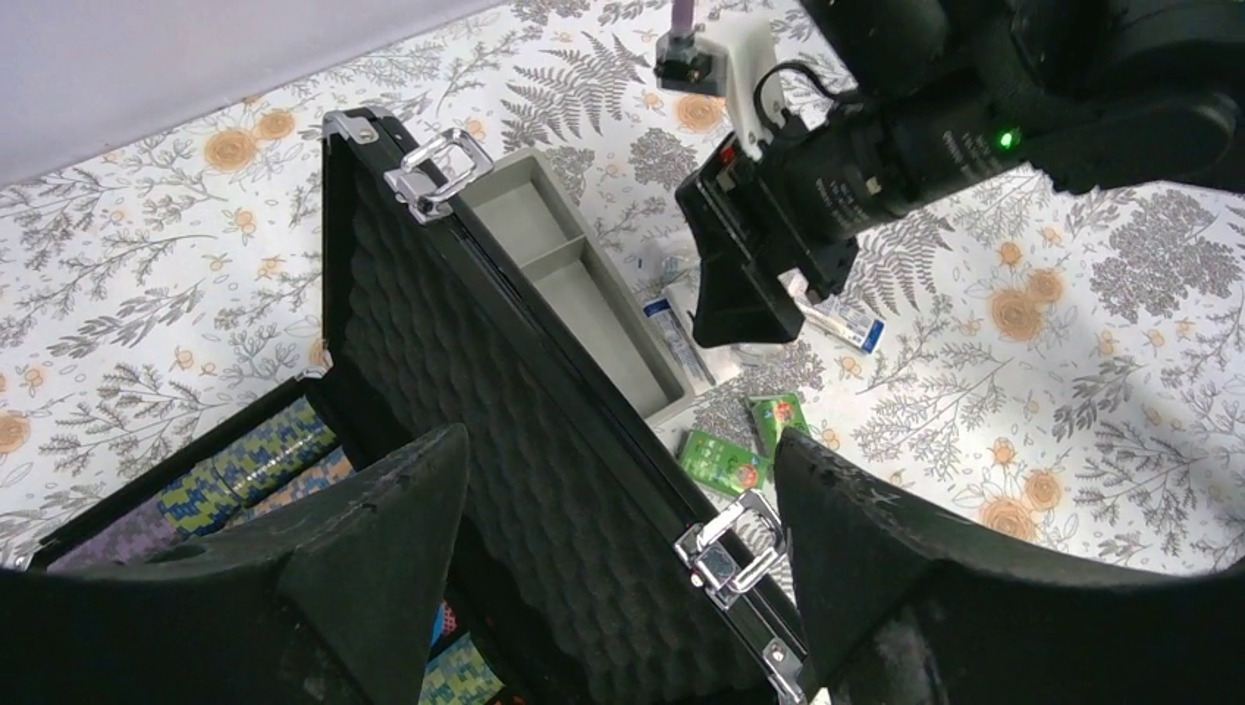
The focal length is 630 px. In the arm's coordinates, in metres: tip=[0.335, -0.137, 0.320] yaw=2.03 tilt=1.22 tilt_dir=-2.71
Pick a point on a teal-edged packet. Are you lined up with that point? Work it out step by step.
Teal-edged packet: at (724, 466)
Going straight down, the gripper lands at: (598, 501)
Error right in the image ≈ 0.093 m
Error up in the image ≈ 0.046 m
Image right, in the arm's axes = (cos(yaw), sin(yaw)) = (cos(2.03), sin(2.03)) = (-0.443, 0.896)
Image up, in the arm's axes = (-sin(yaw), cos(yaw)) = (-0.896, -0.443)
Move = error right · image right + error up · image up = 0.093 · (-0.443, 0.896) + 0.046 · (-0.896, -0.443) = (-0.082, 0.063) m
New position = tip + move = (0.335, -0.137) + (-0.082, 0.063) = (0.253, -0.074) m
Distance to move = √((-0.082)² + 0.063²) = 0.103 m
Lined up (within 0.02 m)? 0.103 ≥ 0.02, so no
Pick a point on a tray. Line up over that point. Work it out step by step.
Tray: at (520, 201)
Going straight down, the gripper lands at: (598, 501)
Error right in the image ≈ -0.060 m
Error up in the image ≈ 0.257 m
Image right, in the arm's axes = (cos(yaw), sin(yaw)) = (cos(2.03), sin(2.03)) = (-0.443, 0.896)
Image up, in the arm's axes = (-sin(yaw), cos(yaw)) = (-0.896, -0.443)
Move = error right · image right + error up · image up = -0.060 · (-0.443, 0.896) + 0.257 · (-0.896, -0.443) = (-0.204, -0.168) m
New position = tip + move = (0.335, -0.137) + (-0.204, -0.168) = (0.131, -0.305) m
Distance to move = √((-0.204)² + (-0.168)²) = 0.264 m
Lined up before moving (within 0.02 m)? 0.264 ≥ 0.02, so no
